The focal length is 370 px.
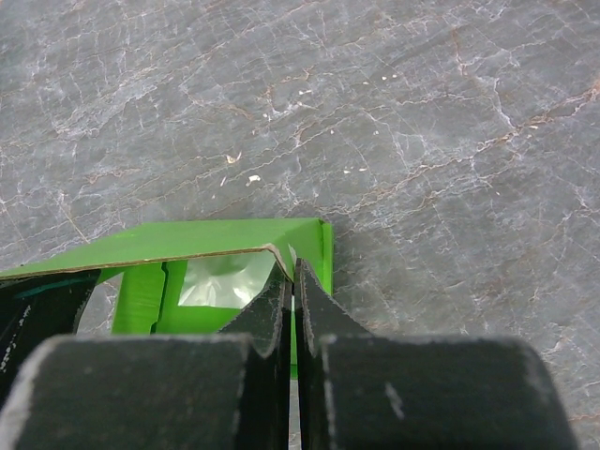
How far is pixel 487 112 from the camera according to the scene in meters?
0.236

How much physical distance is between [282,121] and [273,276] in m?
0.168

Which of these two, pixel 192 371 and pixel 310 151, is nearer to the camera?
pixel 192 371

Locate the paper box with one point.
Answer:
(187, 246)

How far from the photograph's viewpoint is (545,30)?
0.246 metres

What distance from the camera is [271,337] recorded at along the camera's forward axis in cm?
7.8

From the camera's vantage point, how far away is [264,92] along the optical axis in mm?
278

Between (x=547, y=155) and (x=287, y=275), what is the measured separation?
19.1 centimetres

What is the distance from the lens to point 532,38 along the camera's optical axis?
0.246 metres

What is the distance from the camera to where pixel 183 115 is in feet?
0.946

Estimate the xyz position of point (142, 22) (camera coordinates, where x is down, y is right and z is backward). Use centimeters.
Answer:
(-18.7, -14.3, -33.3)

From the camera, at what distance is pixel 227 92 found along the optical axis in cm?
28.6

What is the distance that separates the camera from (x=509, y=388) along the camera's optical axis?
31mm

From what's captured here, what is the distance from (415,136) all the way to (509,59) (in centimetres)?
8.4

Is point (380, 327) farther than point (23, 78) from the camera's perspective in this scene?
No

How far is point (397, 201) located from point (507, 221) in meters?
0.064

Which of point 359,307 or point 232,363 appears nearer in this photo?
point 232,363

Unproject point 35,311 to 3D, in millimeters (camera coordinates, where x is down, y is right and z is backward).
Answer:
(35, -107, -147)
